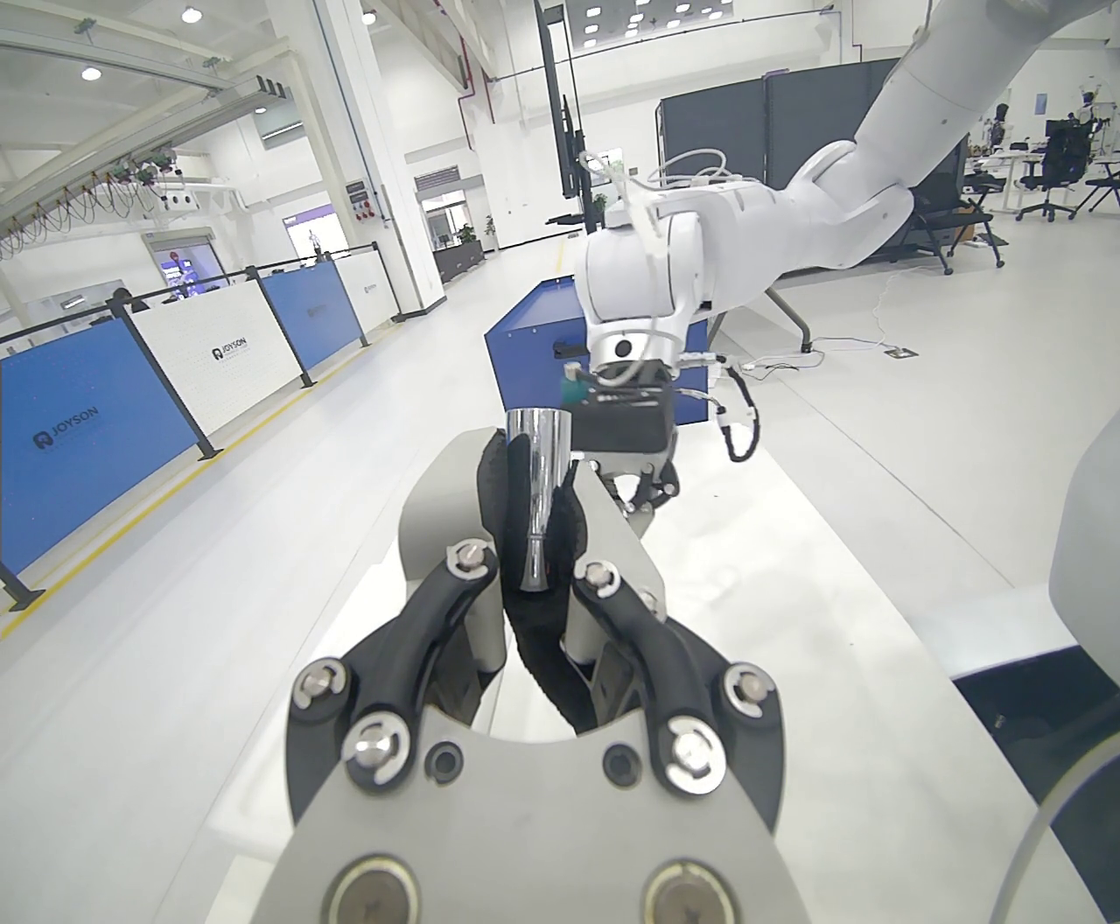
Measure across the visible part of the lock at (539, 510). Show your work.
Physical size ≈ 5.3 cm
Opposite edges: (539, 408), (539, 591)
Apparent size = 591 − 408 = 183 px
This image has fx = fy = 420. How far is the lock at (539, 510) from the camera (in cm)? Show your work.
Depth = focal length × physical size ÷ apparent size = 420 × 5.3 ÷ 183 = 12.2 cm
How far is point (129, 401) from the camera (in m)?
2.612
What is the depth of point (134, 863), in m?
0.829
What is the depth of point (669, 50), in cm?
507.4
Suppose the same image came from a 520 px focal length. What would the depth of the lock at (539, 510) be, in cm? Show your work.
Depth = focal length × physical size ÷ apparent size = 520 × 5.3 ÷ 183 = 15.1 cm
